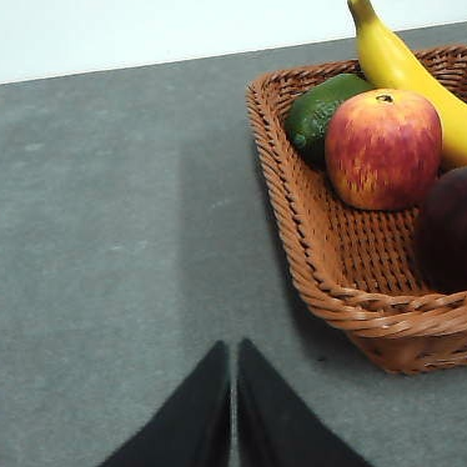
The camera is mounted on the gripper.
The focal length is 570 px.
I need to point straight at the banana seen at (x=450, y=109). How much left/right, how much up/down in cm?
Right by 14.0cm, up by 0.9cm.
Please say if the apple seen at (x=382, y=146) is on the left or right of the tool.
Right.
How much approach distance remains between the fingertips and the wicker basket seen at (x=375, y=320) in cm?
7.9cm.
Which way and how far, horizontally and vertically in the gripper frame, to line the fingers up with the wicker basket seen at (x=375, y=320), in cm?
Right by 5.1cm, down by 3.7cm.
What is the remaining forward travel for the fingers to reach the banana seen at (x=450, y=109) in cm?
26.9cm.
